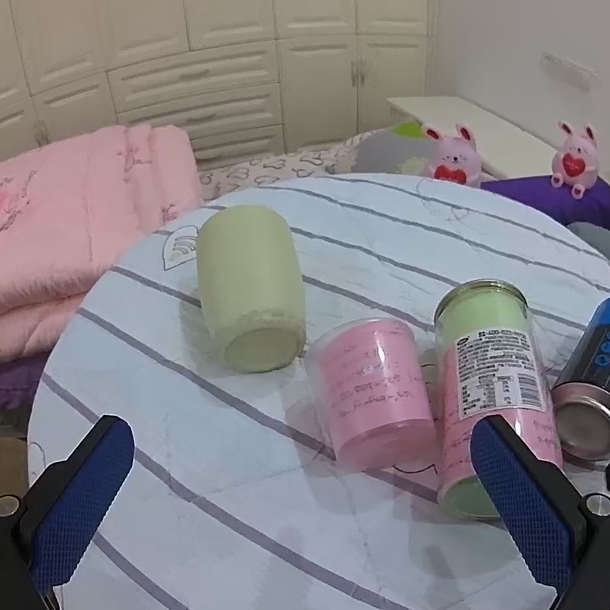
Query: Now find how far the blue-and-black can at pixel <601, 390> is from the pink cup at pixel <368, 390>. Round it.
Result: 13 centimeters.
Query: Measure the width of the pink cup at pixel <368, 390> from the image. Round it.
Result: 6 centimeters.
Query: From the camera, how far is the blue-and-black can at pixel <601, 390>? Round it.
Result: 18 centimeters.
